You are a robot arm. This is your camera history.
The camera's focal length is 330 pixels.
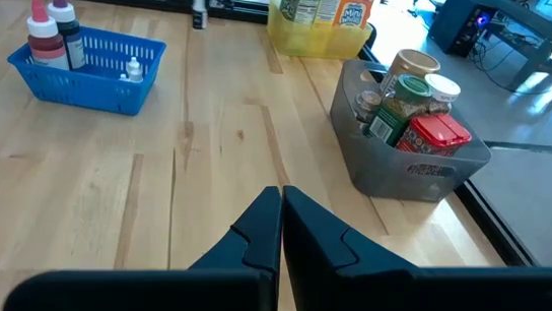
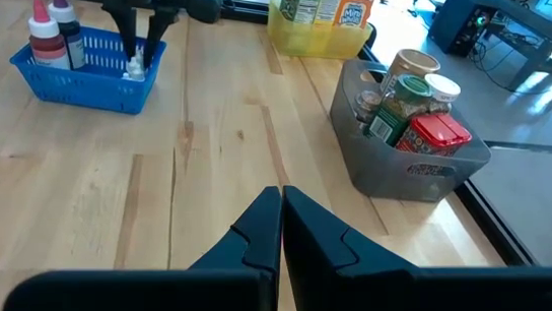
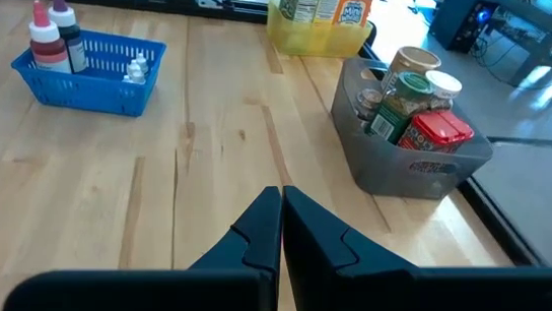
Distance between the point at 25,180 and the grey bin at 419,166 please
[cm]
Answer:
40.8 centimeters
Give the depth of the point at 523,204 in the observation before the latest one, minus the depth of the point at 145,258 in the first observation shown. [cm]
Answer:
157.8 centimeters
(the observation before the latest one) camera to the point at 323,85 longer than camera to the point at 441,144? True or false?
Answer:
True
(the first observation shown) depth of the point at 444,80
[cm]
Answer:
42.4 centimeters
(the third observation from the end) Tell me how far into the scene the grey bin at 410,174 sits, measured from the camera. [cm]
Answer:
37.4 centimeters
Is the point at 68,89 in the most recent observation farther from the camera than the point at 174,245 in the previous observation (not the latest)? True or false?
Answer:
True
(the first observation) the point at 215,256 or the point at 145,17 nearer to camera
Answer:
The point at 215,256
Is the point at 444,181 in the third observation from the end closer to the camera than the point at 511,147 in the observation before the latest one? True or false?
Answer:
True
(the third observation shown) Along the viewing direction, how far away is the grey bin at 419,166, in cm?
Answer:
36.6 centimeters
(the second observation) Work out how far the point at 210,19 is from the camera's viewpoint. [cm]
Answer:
40.1 centimeters
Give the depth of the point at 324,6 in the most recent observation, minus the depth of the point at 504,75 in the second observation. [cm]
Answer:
-249.3 centimeters
